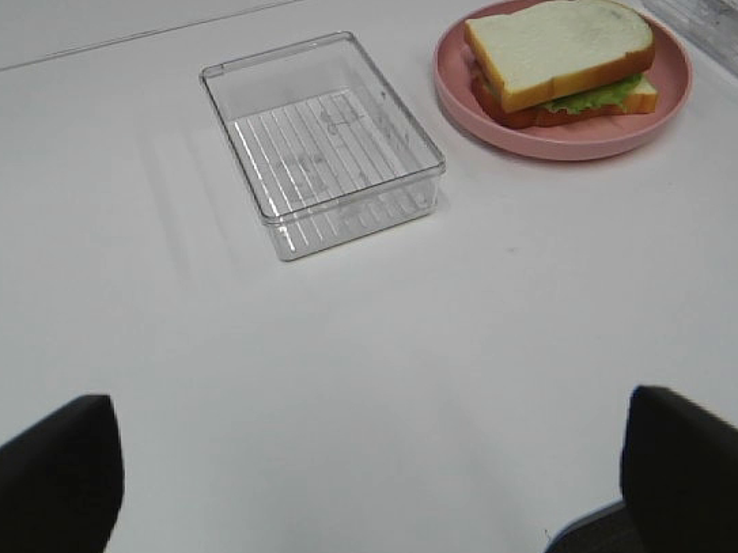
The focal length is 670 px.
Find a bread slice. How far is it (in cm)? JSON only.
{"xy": [552, 49], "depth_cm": 53.2}
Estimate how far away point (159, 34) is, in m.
0.67
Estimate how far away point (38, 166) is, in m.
0.55
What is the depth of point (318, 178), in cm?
52.5
